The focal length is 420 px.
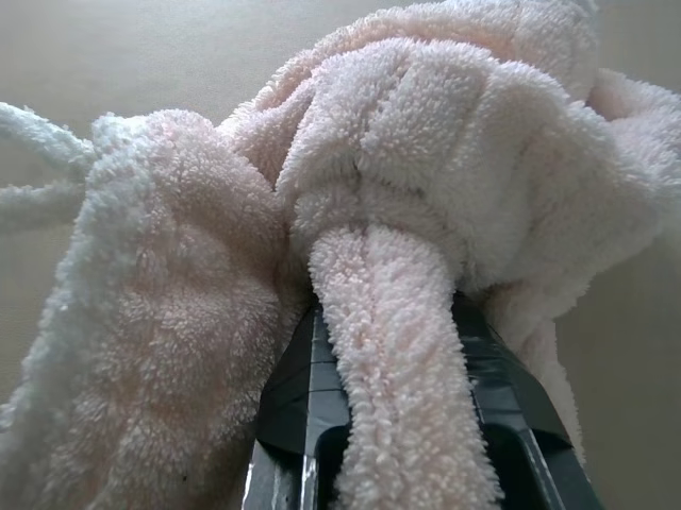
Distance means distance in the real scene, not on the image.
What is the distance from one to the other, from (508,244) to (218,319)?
0.174 ft

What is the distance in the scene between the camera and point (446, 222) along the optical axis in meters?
0.071

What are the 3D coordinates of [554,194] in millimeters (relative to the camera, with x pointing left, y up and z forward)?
(-39, 11, 74)

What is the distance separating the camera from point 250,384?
0.070 metres

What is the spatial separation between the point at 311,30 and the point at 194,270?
0.356 ft

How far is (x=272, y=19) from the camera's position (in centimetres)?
14.6

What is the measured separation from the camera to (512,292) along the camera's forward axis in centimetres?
8.2

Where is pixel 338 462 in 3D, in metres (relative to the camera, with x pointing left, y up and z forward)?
(0.000, -0.027, 0.054)

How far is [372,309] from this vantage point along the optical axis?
6.1 cm

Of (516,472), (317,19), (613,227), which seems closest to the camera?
(516,472)

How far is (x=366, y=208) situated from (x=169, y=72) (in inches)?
4.14

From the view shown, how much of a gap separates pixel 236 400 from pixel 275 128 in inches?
2.00

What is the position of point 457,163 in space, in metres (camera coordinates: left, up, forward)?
(-0.020, 0.015, 0.068)

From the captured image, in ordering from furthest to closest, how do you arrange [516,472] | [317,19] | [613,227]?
[317,19] → [613,227] → [516,472]

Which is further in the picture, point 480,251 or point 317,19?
point 317,19

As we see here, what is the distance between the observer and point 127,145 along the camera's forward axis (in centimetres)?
6.9

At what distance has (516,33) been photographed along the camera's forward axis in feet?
0.273

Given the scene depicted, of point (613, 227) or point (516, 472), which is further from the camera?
point (613, 227)

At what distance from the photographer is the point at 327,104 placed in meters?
0.074

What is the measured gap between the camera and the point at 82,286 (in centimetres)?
6.0

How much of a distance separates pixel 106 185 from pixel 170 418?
3.7 cm

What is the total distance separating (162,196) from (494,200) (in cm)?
5.6

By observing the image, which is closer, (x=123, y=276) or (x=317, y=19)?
(x=123, y=276)
